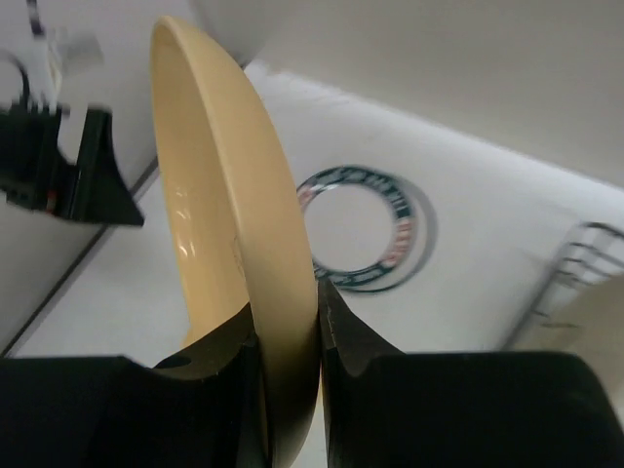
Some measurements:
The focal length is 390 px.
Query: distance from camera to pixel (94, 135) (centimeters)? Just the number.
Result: 30.7
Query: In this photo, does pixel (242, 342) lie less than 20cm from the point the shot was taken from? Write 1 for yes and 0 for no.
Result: 1
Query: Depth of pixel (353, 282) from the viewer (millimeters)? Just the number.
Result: 506
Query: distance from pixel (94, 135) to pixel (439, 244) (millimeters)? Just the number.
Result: 406
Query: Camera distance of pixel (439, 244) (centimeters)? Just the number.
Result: 50.6
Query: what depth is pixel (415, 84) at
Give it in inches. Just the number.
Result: 22.6
